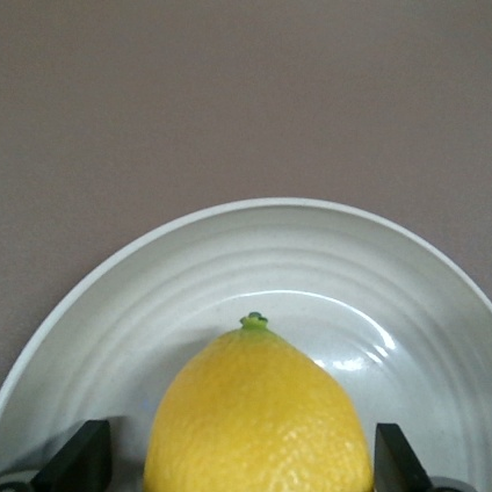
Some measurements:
Question: The distance from the gripper fingertips to the yellow lemon is what? Tell me briefly.
Answer: Around 6.7 cm to the yellow lemon.

Question: Tell me whether the beige-cream plate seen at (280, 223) is above or below the gripper axis in the wrist view, and how far. Answer in a sentence.
Answer: Move 8.0 cm up.

Question: To get my fingers lined up with the beige-cream plate, which way and how far do I move sideways? Tell me briefly.
Answer: 1.3 cm to the right, more or less.

